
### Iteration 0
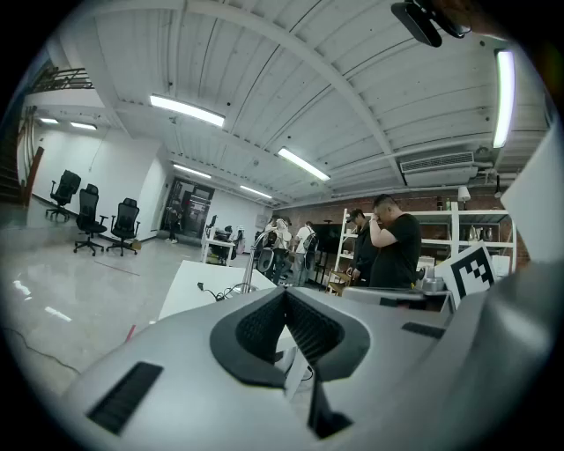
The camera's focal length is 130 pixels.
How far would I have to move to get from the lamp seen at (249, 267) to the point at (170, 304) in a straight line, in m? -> About 0.4 metres, straight-line.

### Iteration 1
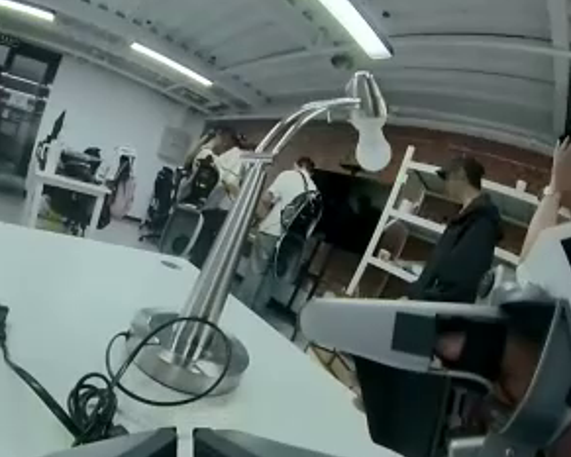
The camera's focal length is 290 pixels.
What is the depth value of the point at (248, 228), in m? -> It's about 0.3 metres away.
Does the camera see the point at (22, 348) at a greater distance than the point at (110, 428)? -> Yes
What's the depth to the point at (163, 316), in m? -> About 0.3 metres.
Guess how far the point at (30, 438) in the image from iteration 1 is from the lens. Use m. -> Around 0.1 metres.
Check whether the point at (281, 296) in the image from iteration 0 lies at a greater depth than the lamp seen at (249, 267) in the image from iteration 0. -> No

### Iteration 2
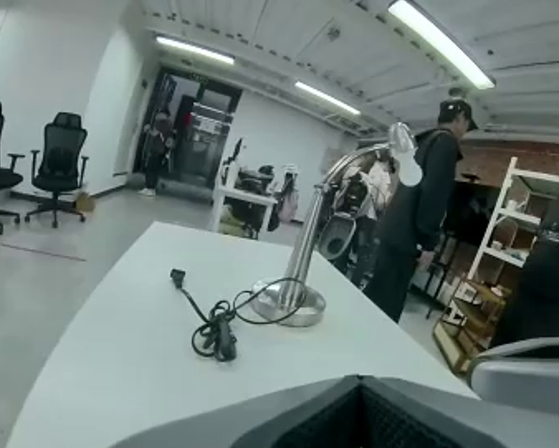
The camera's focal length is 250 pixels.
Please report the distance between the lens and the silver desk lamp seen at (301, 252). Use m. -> The camera is 0.4 metres from the silver desk lamp seen at (301, 252).
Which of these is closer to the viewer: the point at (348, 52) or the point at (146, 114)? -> That's the point at (348, 52).
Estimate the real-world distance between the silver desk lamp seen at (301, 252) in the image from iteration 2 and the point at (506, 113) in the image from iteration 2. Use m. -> 3.7 metres
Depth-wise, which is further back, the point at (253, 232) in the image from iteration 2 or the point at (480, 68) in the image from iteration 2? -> I'd go with the point at (253, 232) in the image from iteration 2.
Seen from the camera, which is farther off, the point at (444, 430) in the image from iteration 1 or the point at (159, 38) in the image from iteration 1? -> The point at (159, 38) in the image from iteration 1 is the farther one.
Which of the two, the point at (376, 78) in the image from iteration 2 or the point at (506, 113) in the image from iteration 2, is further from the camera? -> The point at (376, 78) in the image from iteration 2 lies farther out.
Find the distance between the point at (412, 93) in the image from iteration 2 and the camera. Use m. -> Maybe 3.1 metres.
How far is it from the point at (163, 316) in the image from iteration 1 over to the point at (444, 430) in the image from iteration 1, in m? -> Around 0.3 metres, point to point.
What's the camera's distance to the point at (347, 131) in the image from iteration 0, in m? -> About 1.7 metres.
